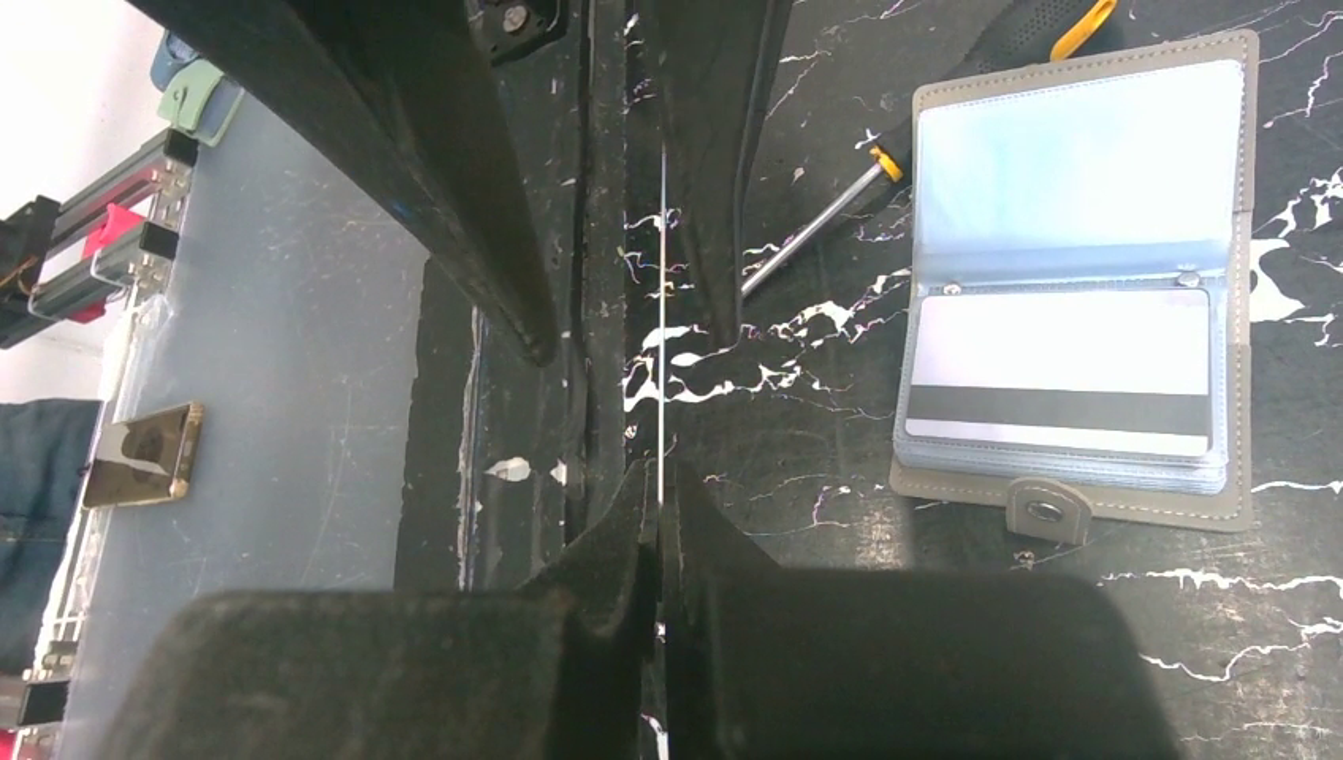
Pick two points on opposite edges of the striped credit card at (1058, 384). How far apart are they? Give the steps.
Actual size: about 5.2 cm
Edges: (1058, 293), (1058, 447)
Apparent size = 447 - 293 = 154 px
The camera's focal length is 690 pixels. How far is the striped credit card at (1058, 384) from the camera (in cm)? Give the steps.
Distance from the camera = focal length * actual size / apparent size = 690 * 5.2 / 154 = 23.3 cm
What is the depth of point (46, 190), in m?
0.870
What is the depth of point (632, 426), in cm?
32.5
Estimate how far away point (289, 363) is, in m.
0.501
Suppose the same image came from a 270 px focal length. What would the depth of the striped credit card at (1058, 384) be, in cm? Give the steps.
Distance from the camera = focal length * actual size / apparent size = 270 * 5.2 / 154 = 9.1 cm
